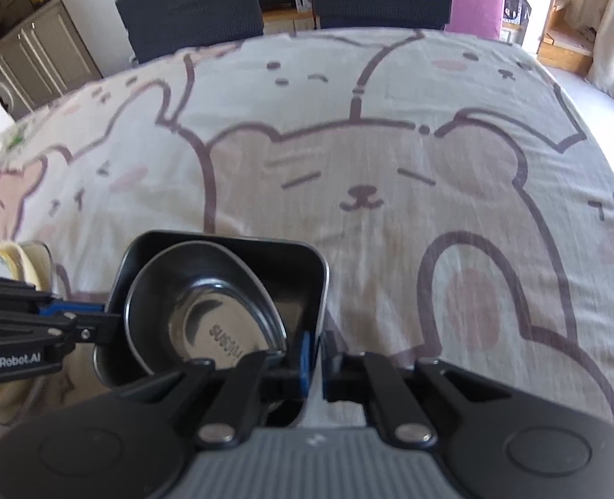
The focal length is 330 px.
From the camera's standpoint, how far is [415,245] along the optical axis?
246 mm

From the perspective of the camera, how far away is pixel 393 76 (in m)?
0.357

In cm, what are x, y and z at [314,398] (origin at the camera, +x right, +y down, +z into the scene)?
(0.5, 9.3, 19.3)

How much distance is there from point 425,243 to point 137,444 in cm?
23.8

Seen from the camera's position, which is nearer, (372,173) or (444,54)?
(372,173)

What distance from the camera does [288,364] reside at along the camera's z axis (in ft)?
0.321

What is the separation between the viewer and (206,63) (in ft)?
1.402

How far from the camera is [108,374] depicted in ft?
0.518

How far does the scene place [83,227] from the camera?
12.01 inches

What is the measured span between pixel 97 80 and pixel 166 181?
8.153 ft

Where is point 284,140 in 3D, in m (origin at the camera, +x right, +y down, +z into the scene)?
(-0.022, -0.109, 0.321)

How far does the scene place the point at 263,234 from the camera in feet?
0.884

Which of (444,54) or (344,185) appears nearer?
(344,185)

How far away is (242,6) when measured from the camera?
0.700 meters

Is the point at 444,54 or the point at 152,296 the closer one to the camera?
the point at 152,296

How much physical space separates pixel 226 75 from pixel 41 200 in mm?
311

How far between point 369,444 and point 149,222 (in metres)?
0.297

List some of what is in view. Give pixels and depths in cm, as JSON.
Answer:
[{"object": "square dish", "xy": [314, 271], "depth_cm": 18.2}, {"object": "tablecloth", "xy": [403, 173], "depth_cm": 28.2}]
